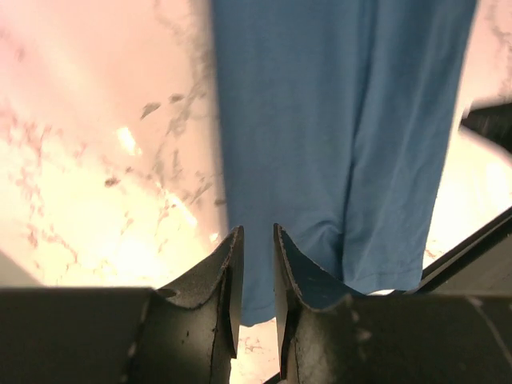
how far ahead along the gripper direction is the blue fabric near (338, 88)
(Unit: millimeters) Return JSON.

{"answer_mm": 147}

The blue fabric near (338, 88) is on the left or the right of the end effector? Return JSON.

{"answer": "right"}

